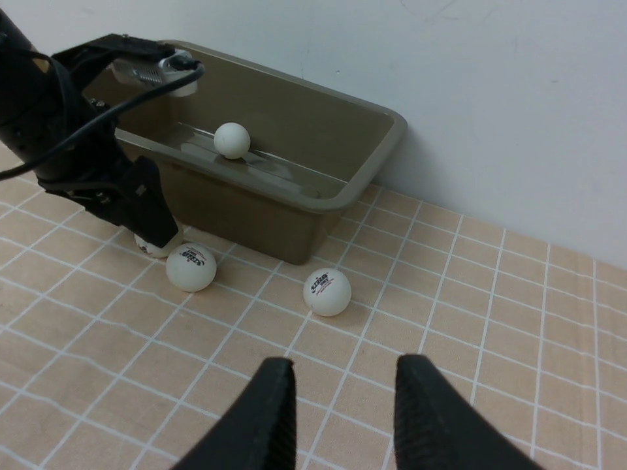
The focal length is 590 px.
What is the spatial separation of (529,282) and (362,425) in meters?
0.258

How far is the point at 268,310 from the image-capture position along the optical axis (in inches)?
19.42

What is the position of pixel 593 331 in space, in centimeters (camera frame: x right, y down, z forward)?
(25.5, 8.9, 53.6)

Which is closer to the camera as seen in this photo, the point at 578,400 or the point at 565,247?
the point at 578,400

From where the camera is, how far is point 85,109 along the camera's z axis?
1.289ft

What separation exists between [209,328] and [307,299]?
8.1 centimetres

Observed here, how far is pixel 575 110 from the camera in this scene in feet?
1.862

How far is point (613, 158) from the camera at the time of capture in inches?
22.71

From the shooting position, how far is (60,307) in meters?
0.462

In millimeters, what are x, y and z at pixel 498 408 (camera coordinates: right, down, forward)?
(140, 132, 447)

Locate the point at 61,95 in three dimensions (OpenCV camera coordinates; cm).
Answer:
(-15.6, -8.6, 37.5)

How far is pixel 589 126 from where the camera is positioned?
57.0cm

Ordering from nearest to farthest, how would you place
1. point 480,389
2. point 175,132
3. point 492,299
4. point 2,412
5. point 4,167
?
1. point 2,412
2. point 480,389
3. point 492,299
4. point 4,167
5. point 175,132

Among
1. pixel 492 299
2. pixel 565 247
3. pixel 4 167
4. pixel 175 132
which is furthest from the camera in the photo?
pixel 175 132

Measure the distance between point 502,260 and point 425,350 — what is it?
17.3 cm

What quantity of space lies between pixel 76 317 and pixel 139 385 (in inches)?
3.29

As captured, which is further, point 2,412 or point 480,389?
point 480,389

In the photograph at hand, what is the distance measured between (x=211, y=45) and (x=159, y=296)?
13.20 inches

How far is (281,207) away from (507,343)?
0.226m

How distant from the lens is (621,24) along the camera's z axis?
515 millimetres

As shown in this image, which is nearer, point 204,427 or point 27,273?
point 204,427

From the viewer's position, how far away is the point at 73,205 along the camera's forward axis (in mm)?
565

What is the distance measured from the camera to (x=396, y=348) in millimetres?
481
